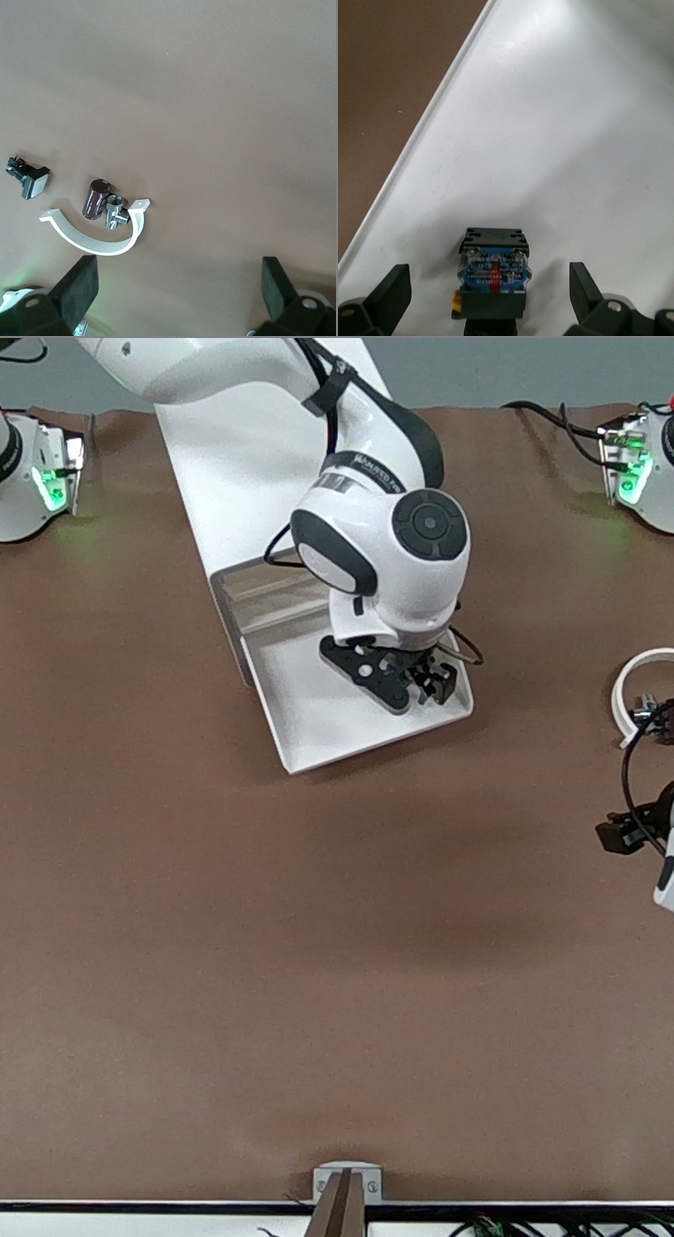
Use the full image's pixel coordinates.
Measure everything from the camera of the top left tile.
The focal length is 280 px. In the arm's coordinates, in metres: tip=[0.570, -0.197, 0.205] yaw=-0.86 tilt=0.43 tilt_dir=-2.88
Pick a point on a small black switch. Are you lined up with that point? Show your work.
Small black switch: pixel (30, 181)
Where the gripper would land: (221, 139)
Gap right in the picture ≈ -0.280 m
Gap up in the picture ≈ -0.073 m
Picture right, in the arm's axes = (cos(yaw), sin(yaw)) = (cos(-0.86), sin(-0.86)) = (0.652, -0.758)
Picture up, in the arm's axes = (-sin(yaw), cos(yaw)) = (0.758, 0.652)
Move = gap right × picture right + gap up × picture up = -0.280 × (0.652, -0.758) + (-0.073) × (0.758, 0.652) = (-0.238, 0.165) m
Goal = tip + move = (0.570, -0.197) + (-0.238, 0.165) = (0.332, -0.032) m
Distance to move = √((-0.238)² + 0.165²) = 0.290 m
Lined up (within 0.02 m)? 0.290 ≥ 0.02, so no
